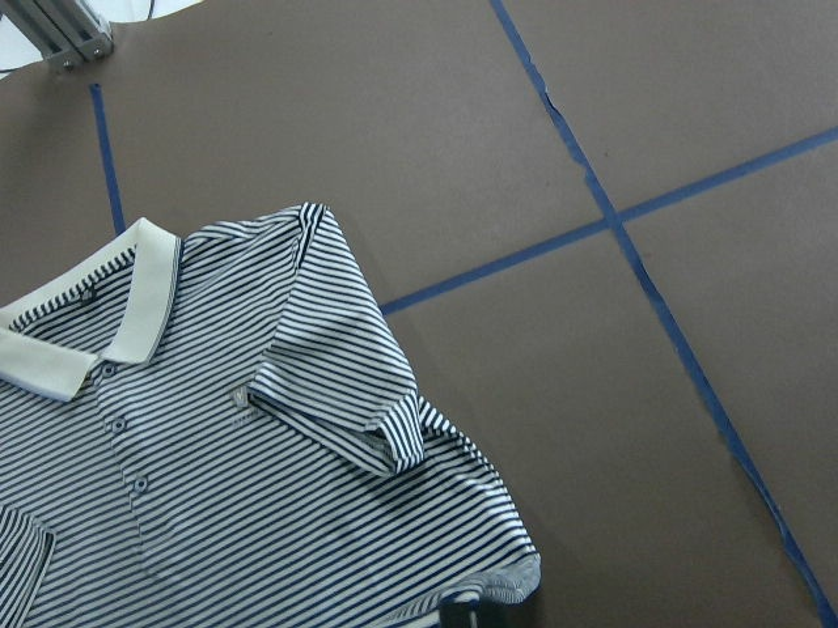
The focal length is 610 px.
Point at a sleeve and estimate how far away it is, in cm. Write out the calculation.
Location: (335, 378)
Edges: (250, 390), (384, 322)
Apparent size = sqrt((384 - 250)^2 + (390 - 322)^2) = 150 px
Real size: about 11.6 cm
Depth = focal length * real size / apparent size = 610 * 11.6 / 150 = 47.2 cm
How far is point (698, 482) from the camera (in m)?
0.41
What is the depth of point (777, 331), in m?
0.44
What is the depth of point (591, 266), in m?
0.48
